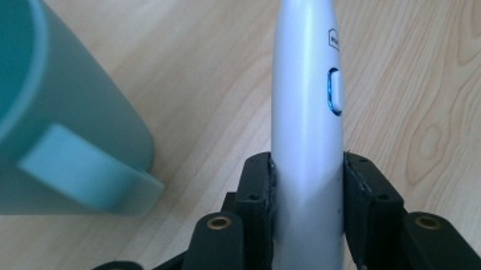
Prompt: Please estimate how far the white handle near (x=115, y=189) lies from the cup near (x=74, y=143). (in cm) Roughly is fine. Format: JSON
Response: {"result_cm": 2}

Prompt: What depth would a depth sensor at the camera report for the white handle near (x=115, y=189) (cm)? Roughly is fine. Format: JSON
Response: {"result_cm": 9}

